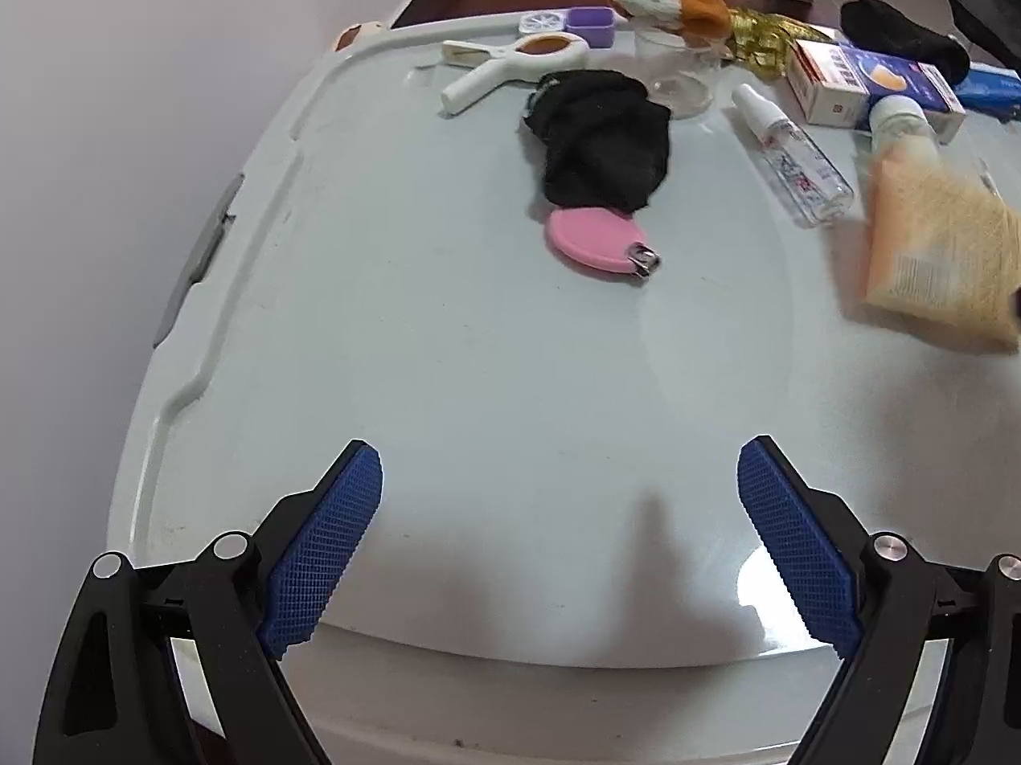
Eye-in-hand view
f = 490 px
> longest dimension the pink case at pixel (596,241)
In cm, please. Reply in plain English.
Measured along its longest side, the pink case at pixel (596,241) is about 4.9 centimetres.
> Camera distance of the blue-and-white carton at pixel (873,88) (cm)? Reply in plain English.
The picture puts the blue-and-white carton at pixel (873,88) at a depth of 21.9 centimetres.
> Measure the white lid at pixel (415,374) to the black cloth at pixel (608,141), straight line. In cm, please. Reply in plain English.
Measured point to point, the white lid at pixel (415,374) and the black cloth at pixel (608,141) are 12.6 centimetres apart.
> How far is the blue-and-white carton at pixel (873,88) located from the pink case at pixel (596,241) (cm)? Reply in plain English.
Measured in 3D, the distance from the blue-and-white carton at pixel (873,88) to the pink case at pixel (596,241) is 19.3 centimetres.
